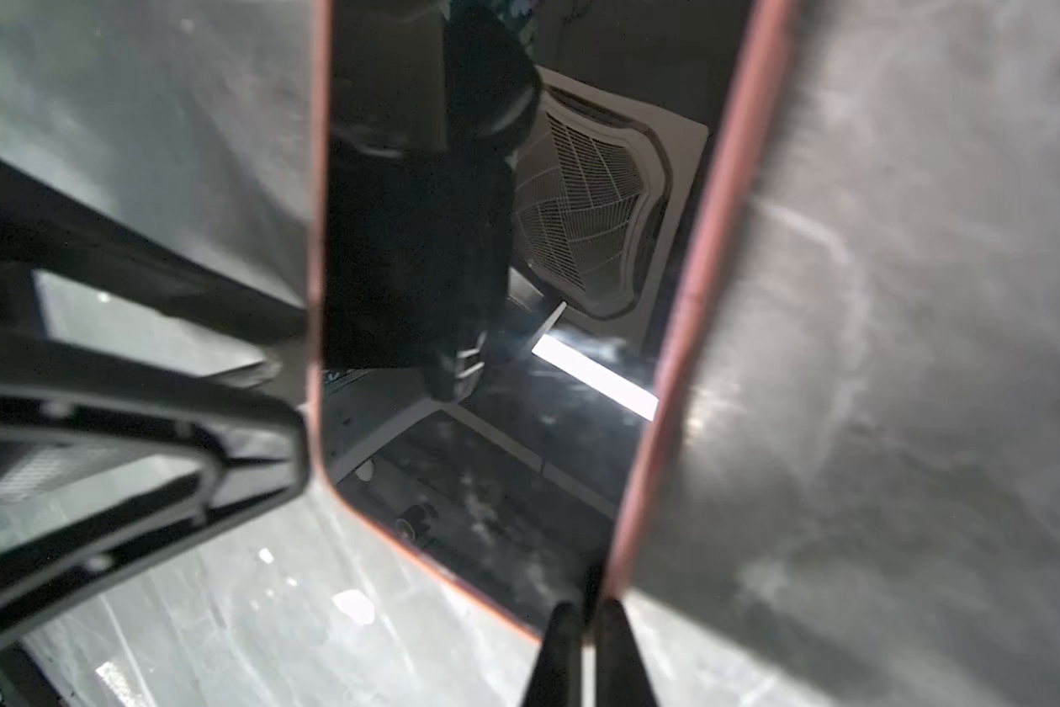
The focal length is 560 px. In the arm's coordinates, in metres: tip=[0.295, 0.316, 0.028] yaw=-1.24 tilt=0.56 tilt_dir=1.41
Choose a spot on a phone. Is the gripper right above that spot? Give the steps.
Phone: pixel (559, 2)
Spot straight below the gripper: (600, 590)
Error right in the picture ≈ -0.006 m
Error up in the picture ≈ 0.093 m
Picture right, in the arm's axes = (cos(yaw), sin(yaw)) = (cos(-1.24), sin(-1.24)) = (0.325, -0.946)
Picture up, in the arm's axes = (-sin(yaw), cos(yaw)) = (0.946, 0.325)
Move = error right · picture right + error up · picture up = -0.006 · (0.325, -0.946) + 0.093 · (0.946, 0.325) = (0.086, 0.036) m
Goal = tip + move = (0.295, 0.316) + (0.086, 0.036) = (0.381, 0.352) m
Length of the move = √(0.086² + 0.036²) = 0.093 m
Lined up (within 0.02 m)? 0.093 ≥ 0.02, so no
